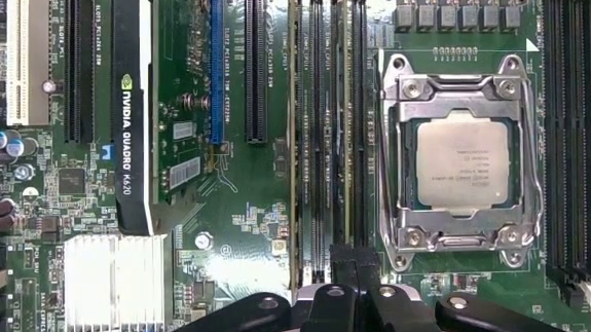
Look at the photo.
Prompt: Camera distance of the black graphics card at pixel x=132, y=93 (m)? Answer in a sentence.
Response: The estimated depth of the black graphics card at pixel x=132, y=93 from the camera is 0.123 m.

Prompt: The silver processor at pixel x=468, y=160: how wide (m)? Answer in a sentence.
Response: The breadth of the silver processor at pixel x=468, y=160 is about 0.045 m.

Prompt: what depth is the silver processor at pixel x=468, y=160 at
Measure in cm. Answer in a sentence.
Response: The depth of the silver processor at pixel x=468, y=160 is 18.9 cm.

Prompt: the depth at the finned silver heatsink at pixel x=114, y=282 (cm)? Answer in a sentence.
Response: The depth of the finned silver heatsink at pixel x=114, y=282 is 18.0 cm.

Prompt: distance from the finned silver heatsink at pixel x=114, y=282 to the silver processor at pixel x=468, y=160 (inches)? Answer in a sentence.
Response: As the crow flies, the finned silver heatsink at pixel x=114, y=282 to the silver processor at pixel x=468, y=160 is 6.7 in.

